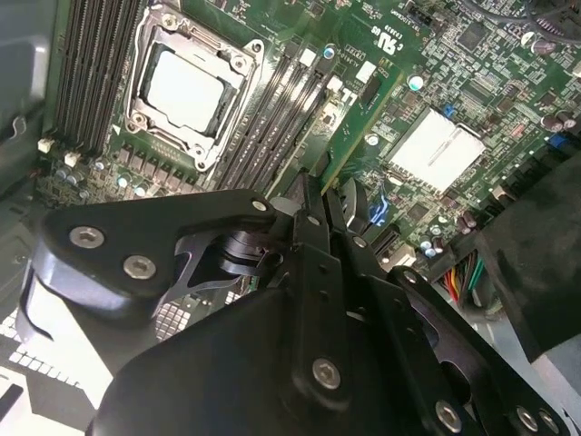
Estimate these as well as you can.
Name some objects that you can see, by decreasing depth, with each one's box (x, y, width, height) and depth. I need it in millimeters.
black plastic part: [371, 223, 30, 36], 277 mm
black memory slot: [218, 56, 73, 133], 263 mm
colored wire bundle: [442, 252, 42, 53], 256 mm
black memory slot: [222, 67, 77, 122], 253 mm
black memory slot: [231, 64, 75, 125], 251 mm
black memory slot: [251, 74, 73, 118], 245 mm
black plastic part: [360, 76, 22, 30], 222 mm
green computer motherboard: [37, 0, 544, 252], 222 mm
black plastic part: [477, 154, 104, 207], 195 mm

